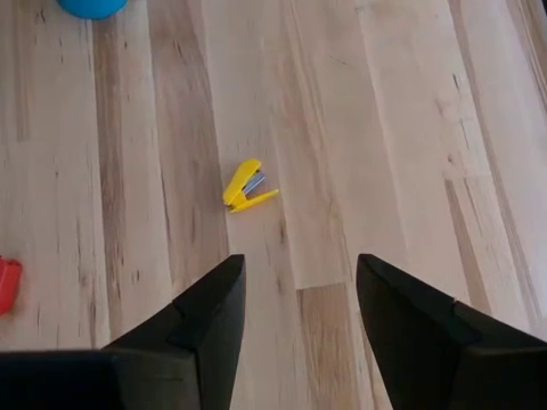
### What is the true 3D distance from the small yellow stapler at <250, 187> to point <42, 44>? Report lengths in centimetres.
20 centimetres

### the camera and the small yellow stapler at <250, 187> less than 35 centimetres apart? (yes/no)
Yes

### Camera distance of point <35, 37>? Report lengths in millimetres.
286 millimetres

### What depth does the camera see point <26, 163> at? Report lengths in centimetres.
27 centimetres

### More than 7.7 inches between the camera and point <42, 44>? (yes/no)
Yes

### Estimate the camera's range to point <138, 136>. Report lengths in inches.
11 inches

